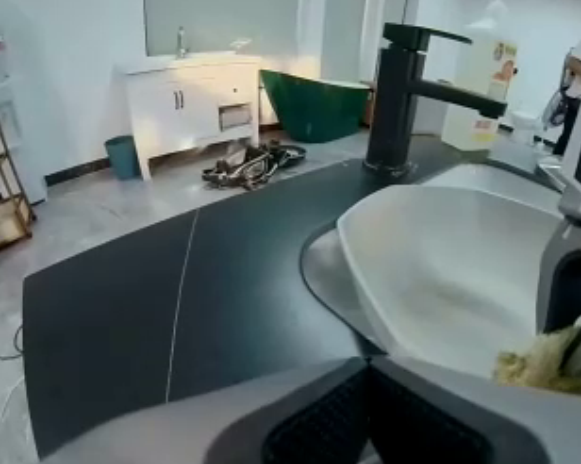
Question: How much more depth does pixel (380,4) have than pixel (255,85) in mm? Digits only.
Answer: 513

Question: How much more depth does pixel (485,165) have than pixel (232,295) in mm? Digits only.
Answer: 213

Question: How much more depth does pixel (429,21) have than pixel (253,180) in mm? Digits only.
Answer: 1111

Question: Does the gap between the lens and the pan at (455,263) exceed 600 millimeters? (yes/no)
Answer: No.

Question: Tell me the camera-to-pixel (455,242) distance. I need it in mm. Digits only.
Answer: 303

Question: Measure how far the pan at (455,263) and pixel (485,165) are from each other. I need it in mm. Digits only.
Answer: 238

